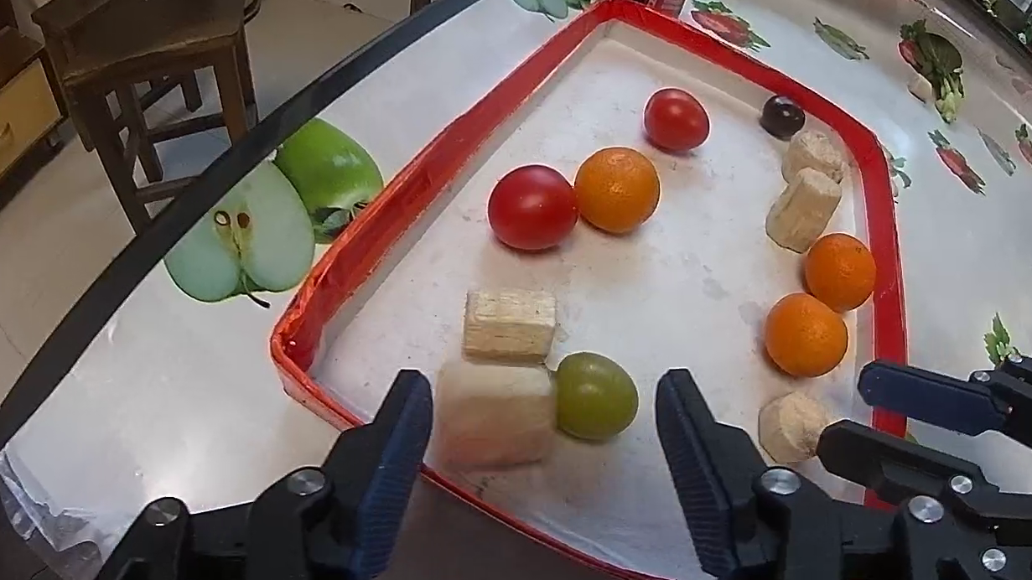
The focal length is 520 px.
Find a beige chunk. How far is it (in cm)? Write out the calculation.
Location: (510, 324)
Edges: (464, 324), (554, 328)
Size in pixels = sqrt((554 - 464)^2 + (328 - 324)^2) = 90 px
True size: about 2.7 cm
Distance from the camera = focal length * true size / size in pixels = 520 * 2.7 / 90 = 15.6 cm
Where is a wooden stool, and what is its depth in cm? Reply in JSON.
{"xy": [165, 36], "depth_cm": 69.4}
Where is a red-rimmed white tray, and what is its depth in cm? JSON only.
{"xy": [677, 293], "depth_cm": 20.3}
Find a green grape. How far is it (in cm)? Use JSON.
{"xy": [593, 392], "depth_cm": 14.4}
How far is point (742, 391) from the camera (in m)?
0.181
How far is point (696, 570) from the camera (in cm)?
13.6
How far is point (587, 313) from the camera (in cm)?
18.8
